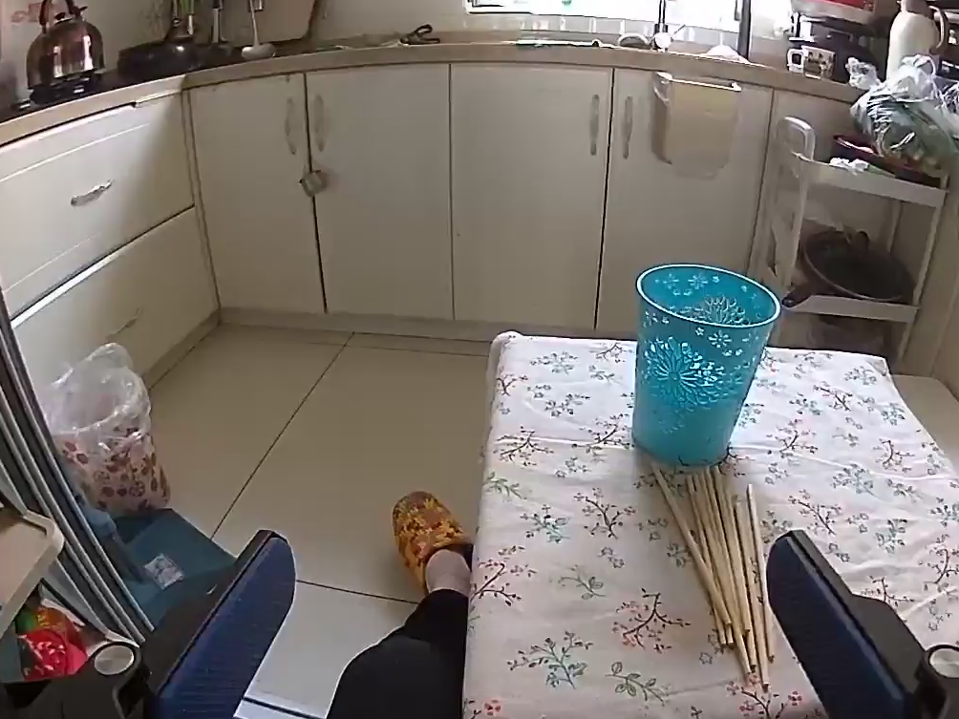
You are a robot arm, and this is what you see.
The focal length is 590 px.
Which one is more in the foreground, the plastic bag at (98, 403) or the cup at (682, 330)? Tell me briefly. It looks like the cup is nearer.
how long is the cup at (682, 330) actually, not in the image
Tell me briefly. My estimate is 19.4 cm.
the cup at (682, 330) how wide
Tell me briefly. That'd be about 10.8 cm.
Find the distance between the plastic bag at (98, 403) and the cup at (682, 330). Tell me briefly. Around 97.0 cm.
